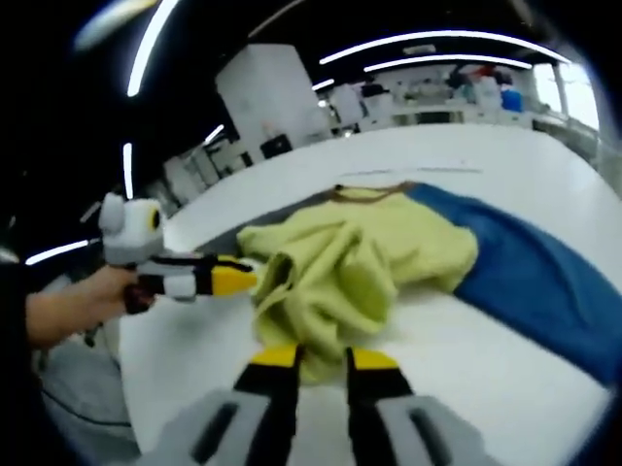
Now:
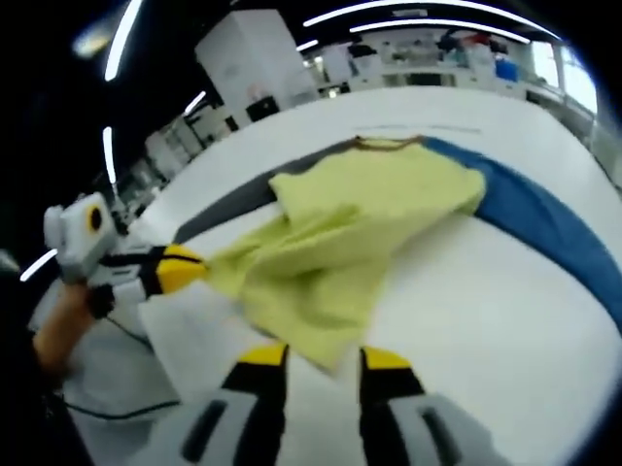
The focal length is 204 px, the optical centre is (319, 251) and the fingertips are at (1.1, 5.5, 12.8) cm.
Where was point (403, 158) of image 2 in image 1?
[383, 210]
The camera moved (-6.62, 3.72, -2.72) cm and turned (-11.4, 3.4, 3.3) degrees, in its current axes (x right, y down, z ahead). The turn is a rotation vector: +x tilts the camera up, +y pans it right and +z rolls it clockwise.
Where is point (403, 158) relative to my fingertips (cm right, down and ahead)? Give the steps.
Same point in image 1: (383, 210)
Lens distortion: too large to triangulate
Depth by eye ≈ 25.4 cm
Right of the camera ≈ 12.1 cm
Down from the camera ≈ -13.4 cm
From the fingertips = (right, down, depth) - fingertips = (12.1, -13.4, 25.4) - (1.1, 5.5, 12.8) = (11.0, -18.9, 12.6) cm
Between the fingers? no
